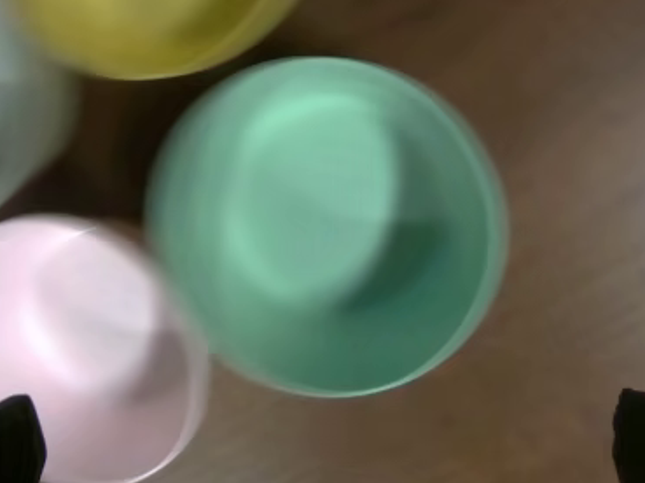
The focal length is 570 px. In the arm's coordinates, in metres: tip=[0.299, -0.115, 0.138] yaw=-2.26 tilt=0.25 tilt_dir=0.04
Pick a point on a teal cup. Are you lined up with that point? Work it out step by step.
Teal cup: pixel (329, 231)
Going straight down, the gripper lands at: (376, 219)
Offset right in the picture ≈ -0.021 m
Offset up in the picture ≈ -0.007 m
Picture right, in the arm's axes = (cos(yaw), sin(yaw)) = (cos(-2.26), sin(-2.26)) = (-0.636, -0.772)
Picture up, in the arm's axes = (-sin(yaw), cos(yaw)) = (0.772, -0.636)
Move = offset right · picture right + offset up · picture up = -0.021 · (-0.636, -0.772) + (-0.007) · (0.772, -0.636) = (0.008, 0.021) m
Target = tip + move = (0.299, -0.115) + (0.008, 0.021) = (0.307, -0.094) m
Distance to move = √(0.008² + 0.021²) = 0.022 m
Lined up (within 0.02 m)? 0.022 ≥ 0.02, so no
